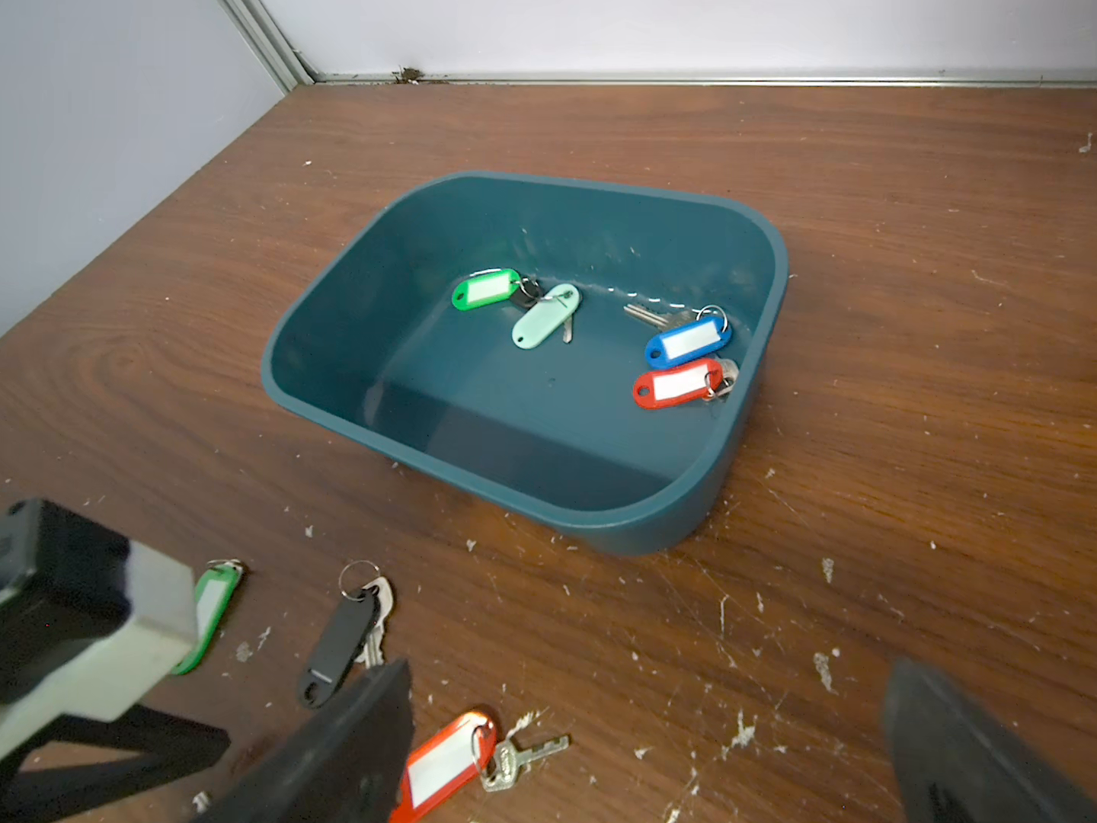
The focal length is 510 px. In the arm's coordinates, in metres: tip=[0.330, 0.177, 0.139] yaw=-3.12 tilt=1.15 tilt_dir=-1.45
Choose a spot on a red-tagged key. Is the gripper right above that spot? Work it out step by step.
Red-tagged key: pixel (449, 760)
Spot straight below the gripper: (703, 768)
Gap right in the picture ≈ -0.100 m
Gap up in the picture ≈ 0.002 m
Picture right, in the arm's axes = (cos(yaw), sin(yaw)) = (cos(-3.12), sin(-3.12)) = (-1.000, -0.022)
Picture up, in the arm's axes = (-sin(yaw), cos(yaw)) = (0.022, -1.000)
Move = gap right × picture right + gap up × picture up = -0.100 × (-1.000, -0.022) + 0.002 × (0.022, -1.000) = (0.100, 0.000) m
Goal = tip + move = (0.330, 0.177) + (0.100, 0.000) = (0.430, 0.177) m
Length of the move = √(0.100² + 0.000²) = 0.100 m
Lined up (within 0.02 m)? 0.100 ≥ 0.02, so no
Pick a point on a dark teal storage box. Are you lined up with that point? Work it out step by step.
Dark teal storage box: pixel (530, 427)
Spot straight below the gripper: (703, 768)
Gap right in the picture ≈ -0.083 m
Gap up in the picture ≈ 0.151 m
Picture right, in the arm's axes = (cos(yaw), sin(yaw)) = (cos(-3.12), sin(-3.12)) = (-1.000, -0.022)
Picture up, in the arm's axes = (-sin(yaw), cos(yaw)) = (0.022, -1.000)
Move = gap right × picture right + gap up × picture up = -0.083 × (-1.000, -0.022) + 0.151 × (0.022, -1.000) = (0.086, -0.149) m
Goal = tip + move = (0.330, 0.177) + (0.086, -0.149) = (0.416, 0.028) m
Length of the move = √(0.086² + (-0.149)²) = 0.172 m
Lined up (within 0.02 m)? 0.172 ≥ 0.02, so no
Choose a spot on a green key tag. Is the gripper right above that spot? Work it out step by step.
Green key tag: pixel (484, 288)
Spot straight below the gripper: (703, 768)
Gap right in the picture ≈ -0.123 m
Gap up in the picture ≈ 0.255 m
Picture right, in the arm's axes = (cos(yaw), sin(yaw)) = (cos(-3.12), sin(-3.12)) = (-1.000, -0.022)
Picture up, in the arm's axes = (-sin(yaw), cos(yaw)) = (0.022, -1.000)
Move = gap right × picture right + gap up × picture up = -0.123 × (-1.000, -0.022) + 0.255 × (0.022, -1.000) = (0.129, -0.252) m
Goal = tip + move = (0.330, 0.177) + (0.129, -0.252) = (0.459, -0.075) m
Length of the move = √(0.129² + (-0.252)²) = 0.283 m
Lined up (within 0.02 m)? 0.283 ≥ 0.02, so no
